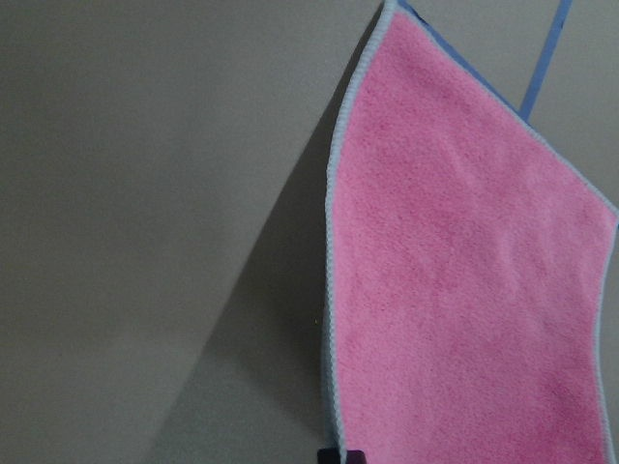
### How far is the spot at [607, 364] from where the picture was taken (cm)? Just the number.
34.9

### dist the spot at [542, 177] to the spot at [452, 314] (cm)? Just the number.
12.1

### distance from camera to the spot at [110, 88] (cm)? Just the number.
18.7

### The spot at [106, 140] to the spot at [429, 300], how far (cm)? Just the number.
18.2

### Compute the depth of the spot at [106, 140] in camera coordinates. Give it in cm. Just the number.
18.7

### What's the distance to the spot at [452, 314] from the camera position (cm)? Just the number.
26.1

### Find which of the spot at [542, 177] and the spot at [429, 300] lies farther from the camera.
spot at [542, 177]

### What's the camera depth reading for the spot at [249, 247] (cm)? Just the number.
21.6

